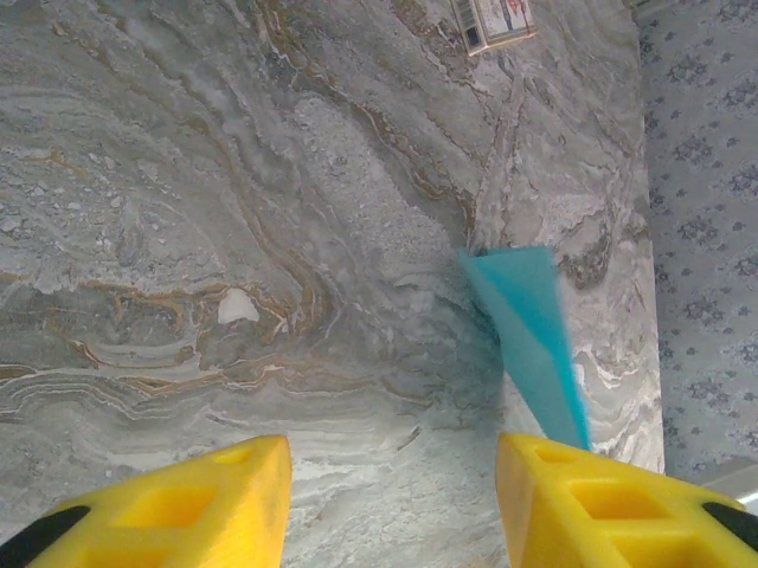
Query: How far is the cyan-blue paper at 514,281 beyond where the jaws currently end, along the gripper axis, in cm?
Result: 23.7
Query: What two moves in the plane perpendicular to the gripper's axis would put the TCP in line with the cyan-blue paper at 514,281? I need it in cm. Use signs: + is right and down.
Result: [9.0, 7.1]
